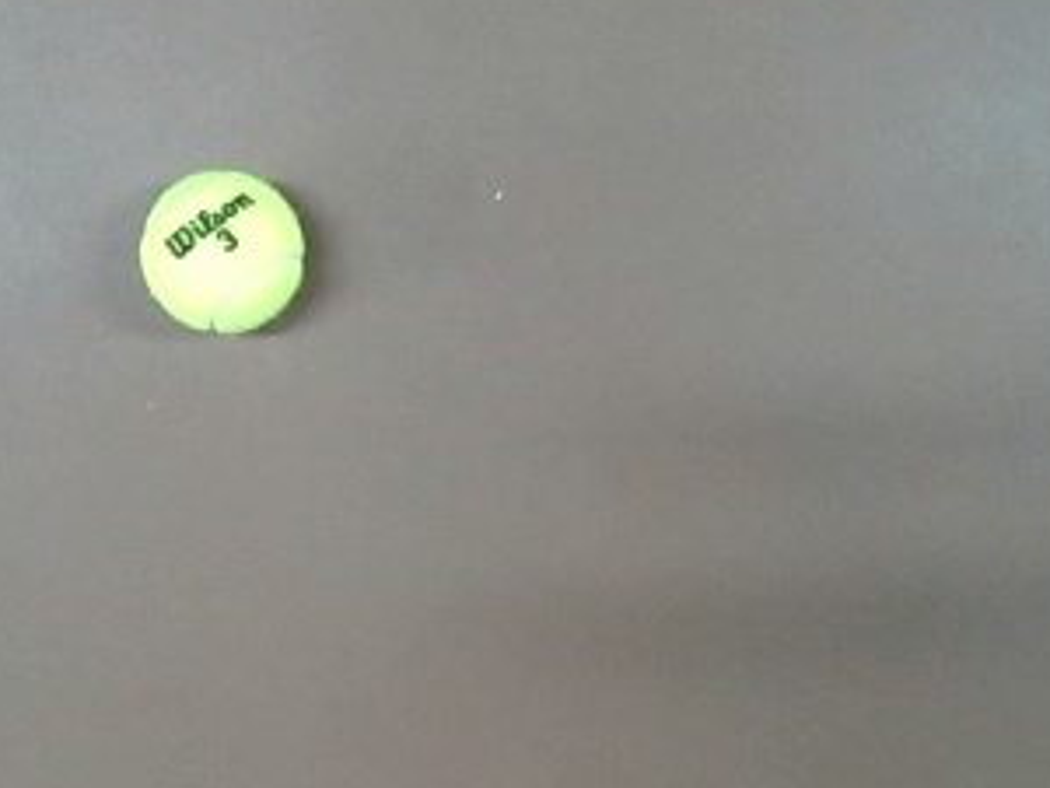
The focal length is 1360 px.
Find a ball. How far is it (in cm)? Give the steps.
Position in the image: (218, 253)
Edge pixels: (141, 252), (302, 252)
Size in the image = 302 − 141 = 161 px
Physical size ≈ 6.6 cm
Distance from the camera = focal length × physical size / size in the image = 1360 × 6.6 / 161 = 55.8 cm
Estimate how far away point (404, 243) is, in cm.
61.0
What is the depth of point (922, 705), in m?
0.64
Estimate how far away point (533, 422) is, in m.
0.62
